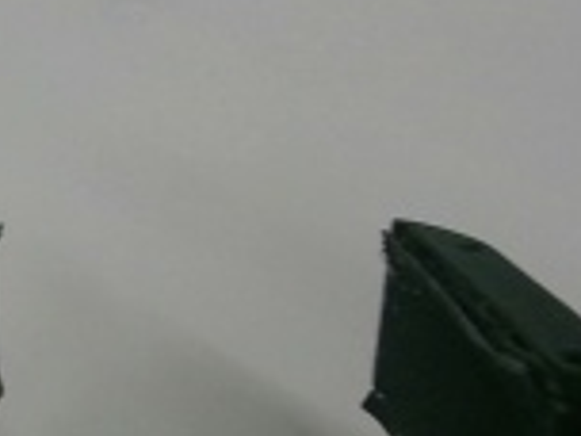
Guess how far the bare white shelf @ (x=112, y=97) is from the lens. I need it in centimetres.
16.6 centimetres.
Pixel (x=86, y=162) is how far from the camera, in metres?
0.151 metres.
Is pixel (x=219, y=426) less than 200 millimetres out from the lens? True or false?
True.
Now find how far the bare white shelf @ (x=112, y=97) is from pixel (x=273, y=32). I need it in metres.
0.043 metres.
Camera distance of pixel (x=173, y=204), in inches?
5.8 inches.
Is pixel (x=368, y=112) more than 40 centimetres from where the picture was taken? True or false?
False.
